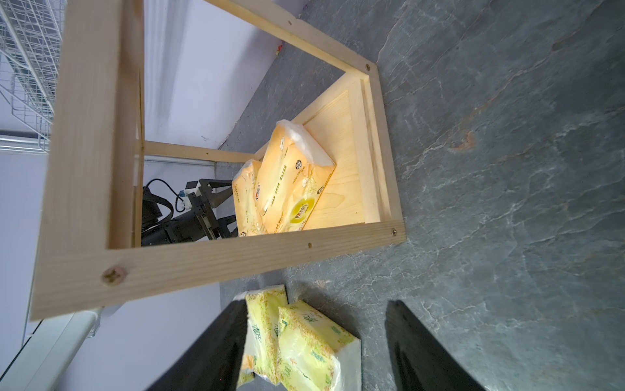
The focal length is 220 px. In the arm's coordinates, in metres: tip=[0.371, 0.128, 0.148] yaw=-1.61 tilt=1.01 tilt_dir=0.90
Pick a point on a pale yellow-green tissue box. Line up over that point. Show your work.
Pale yellow-green tissue box: at (320, 361)
Going straight down, the gripper lands at: (454, 266)
Error right in the picture ≈ -0.124 m
Error up in the picture ≈ -0.119 m
Picture right, in the arm's axes = (cos(yaw), sin(yaw)) = (cos(-1.61), sin(-1.61)) = (-0.039, -0.999)
Picture up, in the arm's axes = (-sin(yaw), cos(yaw)) = (0.999, -0.039)
Move = error right × picture right + error up × picture up = -0.124 × (-0.039, -0.999) + (-0.119) × (0.999, -0.039) = (-0.114, 0.129) m
Goal = tip + move = (0.371, 0.128) + (-0.114, 0.129) = (0.257, 0.257) m
Length of the move = √((-0.114)² + 0.129²) = 0.172 m
Lined up to begin with (within 0.02 m)? 0.172 ≥ 0.02, so no
